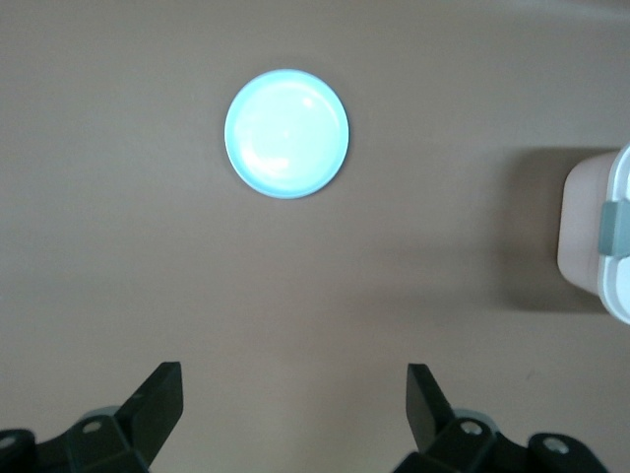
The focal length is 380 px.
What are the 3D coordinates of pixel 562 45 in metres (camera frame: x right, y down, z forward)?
(0.362, -0.289, 0.561)

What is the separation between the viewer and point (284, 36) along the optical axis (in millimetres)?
570

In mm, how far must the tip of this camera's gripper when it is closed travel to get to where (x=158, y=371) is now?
56

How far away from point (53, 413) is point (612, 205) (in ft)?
2.911

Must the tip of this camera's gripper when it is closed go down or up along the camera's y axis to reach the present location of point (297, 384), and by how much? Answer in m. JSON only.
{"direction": "down", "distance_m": 0.177}

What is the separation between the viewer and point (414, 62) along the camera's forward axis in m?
0.569

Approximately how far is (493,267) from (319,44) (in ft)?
1.430

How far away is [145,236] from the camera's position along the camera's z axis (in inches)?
23.99

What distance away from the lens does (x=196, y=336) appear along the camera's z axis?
24.66 inches

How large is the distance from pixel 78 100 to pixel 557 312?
2.715 feet

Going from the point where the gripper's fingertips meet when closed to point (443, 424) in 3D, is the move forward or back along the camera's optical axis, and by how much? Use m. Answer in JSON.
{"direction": "back", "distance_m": 0.051}

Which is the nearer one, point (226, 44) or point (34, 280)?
point (226, 44)

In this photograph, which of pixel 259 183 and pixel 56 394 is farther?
pixel 56 394

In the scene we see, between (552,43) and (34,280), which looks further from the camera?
(34,280)

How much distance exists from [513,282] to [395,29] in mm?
430

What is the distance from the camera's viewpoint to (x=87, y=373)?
0.639 m

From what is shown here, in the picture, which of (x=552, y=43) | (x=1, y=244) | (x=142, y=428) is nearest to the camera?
(x=142, y=428)

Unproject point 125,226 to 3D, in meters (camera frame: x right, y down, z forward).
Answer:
(-0.309, -0.023, 0.608)

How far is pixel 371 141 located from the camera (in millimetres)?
584

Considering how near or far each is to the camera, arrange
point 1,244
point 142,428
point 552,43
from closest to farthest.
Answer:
point 142,428, point 552,43, point 1,244

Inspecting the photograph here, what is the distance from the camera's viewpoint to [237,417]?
641mm

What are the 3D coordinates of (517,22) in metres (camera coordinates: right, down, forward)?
(0.294, -0.323, 0.558)

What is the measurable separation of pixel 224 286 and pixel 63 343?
0.964 feet

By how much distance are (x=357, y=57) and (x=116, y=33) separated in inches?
14.50

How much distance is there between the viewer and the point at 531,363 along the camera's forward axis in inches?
24.30

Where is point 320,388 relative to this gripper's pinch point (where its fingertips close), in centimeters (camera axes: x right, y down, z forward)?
(1.4, 18.3, 46.7)

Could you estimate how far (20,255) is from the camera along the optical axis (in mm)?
618
